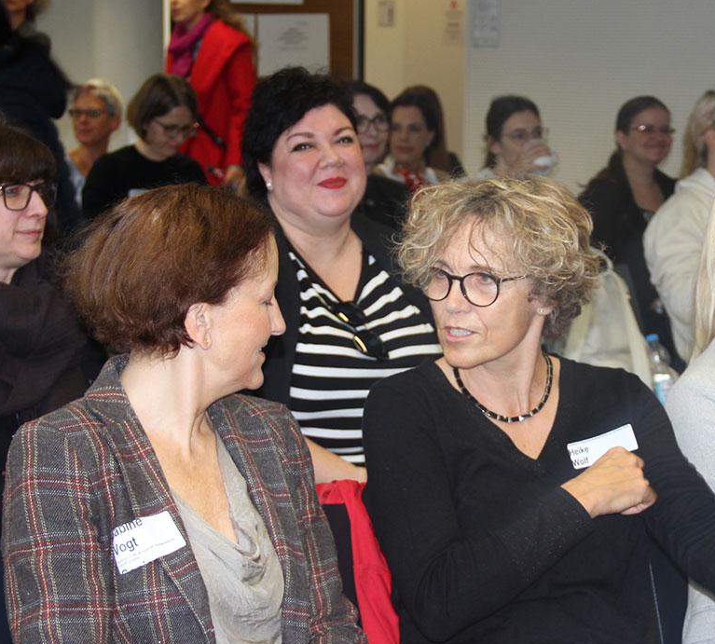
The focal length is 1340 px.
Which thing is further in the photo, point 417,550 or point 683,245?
point 683,245

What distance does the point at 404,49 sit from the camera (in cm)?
925

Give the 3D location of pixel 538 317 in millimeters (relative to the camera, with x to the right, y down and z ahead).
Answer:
(303, -8, 2240)

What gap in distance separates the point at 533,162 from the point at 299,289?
2.60 m

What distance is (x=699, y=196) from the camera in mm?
4628

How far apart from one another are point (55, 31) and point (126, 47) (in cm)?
39

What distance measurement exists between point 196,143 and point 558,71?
6.30 feet

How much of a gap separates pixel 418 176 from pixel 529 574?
420 centimetres

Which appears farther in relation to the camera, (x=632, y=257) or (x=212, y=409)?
(x=632, y=257)

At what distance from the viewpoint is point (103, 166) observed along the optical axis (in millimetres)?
5837

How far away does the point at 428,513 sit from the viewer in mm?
2016

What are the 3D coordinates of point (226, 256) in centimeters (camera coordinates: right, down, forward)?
(-18, -9, 191)

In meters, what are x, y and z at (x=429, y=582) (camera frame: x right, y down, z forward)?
(0.11, 0.38, 1.96)

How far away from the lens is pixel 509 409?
220 cm

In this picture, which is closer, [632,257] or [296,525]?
[296,525]

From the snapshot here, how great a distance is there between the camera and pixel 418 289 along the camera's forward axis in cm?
312

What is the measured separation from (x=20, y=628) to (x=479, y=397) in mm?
841

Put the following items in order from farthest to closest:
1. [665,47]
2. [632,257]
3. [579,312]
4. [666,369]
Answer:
[665,47] > [632,257] > [666,369] > [579,312]

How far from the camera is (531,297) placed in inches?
87.1

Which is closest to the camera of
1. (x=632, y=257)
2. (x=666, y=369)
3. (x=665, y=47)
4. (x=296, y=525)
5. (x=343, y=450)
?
(x=296, y=525)

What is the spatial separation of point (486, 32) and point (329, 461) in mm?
4915

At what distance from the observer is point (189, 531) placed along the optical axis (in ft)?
6.01

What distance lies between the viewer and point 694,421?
232cm
